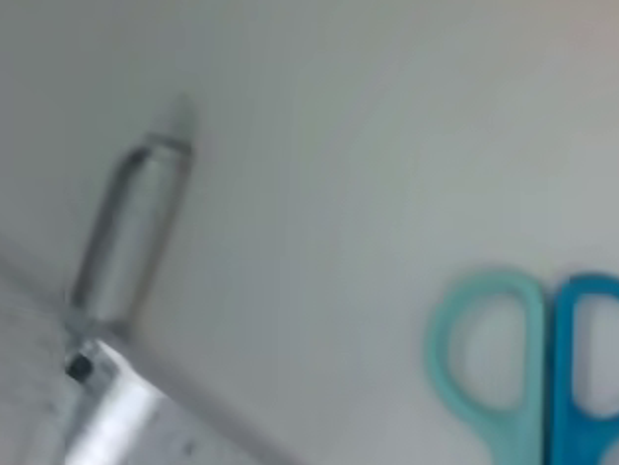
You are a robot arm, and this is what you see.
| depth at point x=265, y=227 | 27 centimeters |
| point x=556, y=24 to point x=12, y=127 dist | 13 centimeters |
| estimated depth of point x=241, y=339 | 27 centimeters |
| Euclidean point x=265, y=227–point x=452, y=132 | 5 centimeters |
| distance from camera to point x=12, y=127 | 29 centimeters |
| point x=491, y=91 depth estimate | 27 centimeters |
